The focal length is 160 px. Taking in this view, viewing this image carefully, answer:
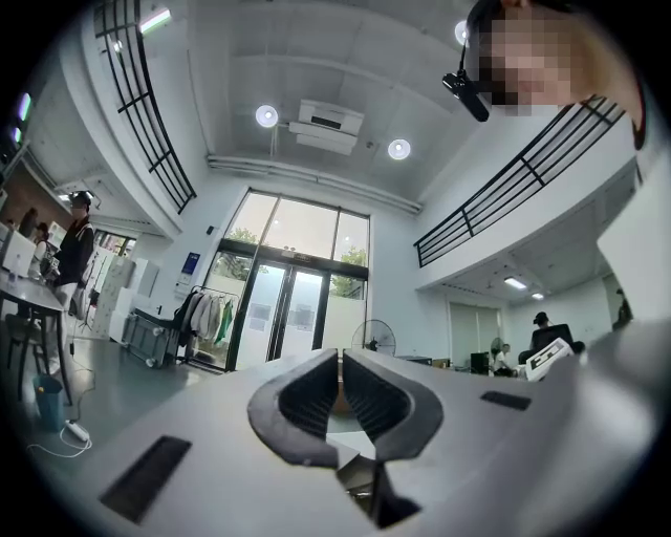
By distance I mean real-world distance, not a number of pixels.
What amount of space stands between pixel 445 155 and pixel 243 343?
6.323 m

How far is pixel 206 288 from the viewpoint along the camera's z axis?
2542mm

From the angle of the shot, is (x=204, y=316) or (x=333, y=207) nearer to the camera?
(x=204, y=316)

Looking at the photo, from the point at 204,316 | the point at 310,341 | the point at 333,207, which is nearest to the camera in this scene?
the point at 204,316

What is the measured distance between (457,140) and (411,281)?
382.5cm

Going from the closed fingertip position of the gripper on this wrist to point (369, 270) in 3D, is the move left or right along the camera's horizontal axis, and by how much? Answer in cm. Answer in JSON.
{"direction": "right", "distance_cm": 74.1}

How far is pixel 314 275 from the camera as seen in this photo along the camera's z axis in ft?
11.265

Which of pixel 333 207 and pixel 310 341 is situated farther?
pixel 333 207

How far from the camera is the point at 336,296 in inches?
132.74

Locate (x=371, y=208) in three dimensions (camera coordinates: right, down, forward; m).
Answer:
(0.966, -1.728, 4.300)

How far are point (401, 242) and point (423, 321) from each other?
211.0 cm

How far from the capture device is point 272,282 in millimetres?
3140

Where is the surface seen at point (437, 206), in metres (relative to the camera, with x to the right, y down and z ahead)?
(2.588, -1.620, 3.541)

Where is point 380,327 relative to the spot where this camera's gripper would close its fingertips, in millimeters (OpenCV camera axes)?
(633, 852, 2165)

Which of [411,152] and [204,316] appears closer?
[204,316]

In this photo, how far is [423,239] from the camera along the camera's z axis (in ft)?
12.382

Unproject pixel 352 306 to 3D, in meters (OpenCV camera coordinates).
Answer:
(0.325, 0.840, 3.377)

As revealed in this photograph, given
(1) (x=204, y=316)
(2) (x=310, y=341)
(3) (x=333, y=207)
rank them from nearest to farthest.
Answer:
(1) (x=204, y=316) < (2) (x=310, y=341) < (3) (x=333, y=207)

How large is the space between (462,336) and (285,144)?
24.681ft

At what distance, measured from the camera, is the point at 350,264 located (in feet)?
12.036

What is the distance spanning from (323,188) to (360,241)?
1.795 metres

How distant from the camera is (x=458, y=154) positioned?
2.718m

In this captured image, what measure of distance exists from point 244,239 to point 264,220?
0.687 m

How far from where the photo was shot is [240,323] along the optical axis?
8.781 feet

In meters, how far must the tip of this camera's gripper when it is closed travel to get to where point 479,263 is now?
3.343

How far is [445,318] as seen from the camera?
3.589 metres

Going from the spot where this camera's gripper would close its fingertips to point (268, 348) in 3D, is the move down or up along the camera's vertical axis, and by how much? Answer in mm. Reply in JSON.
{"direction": "down", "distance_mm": 1474}
